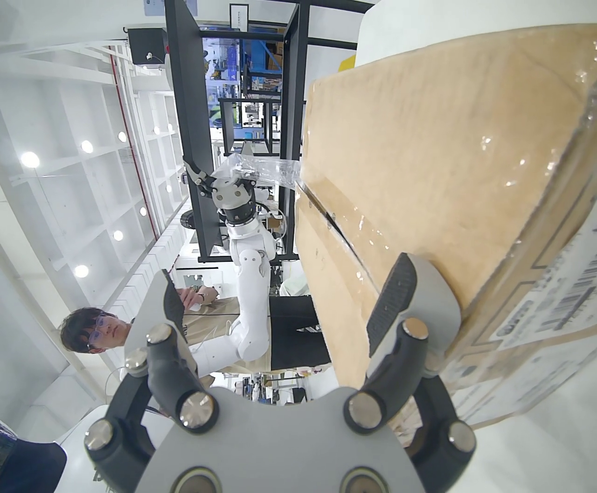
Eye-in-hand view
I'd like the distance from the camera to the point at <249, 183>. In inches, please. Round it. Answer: 18
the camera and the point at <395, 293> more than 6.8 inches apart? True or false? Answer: false
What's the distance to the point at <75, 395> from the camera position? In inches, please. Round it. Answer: 131
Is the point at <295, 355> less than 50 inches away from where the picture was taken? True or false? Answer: true
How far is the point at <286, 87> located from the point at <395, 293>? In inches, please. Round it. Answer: 39
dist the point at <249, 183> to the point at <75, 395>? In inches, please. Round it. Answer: 199
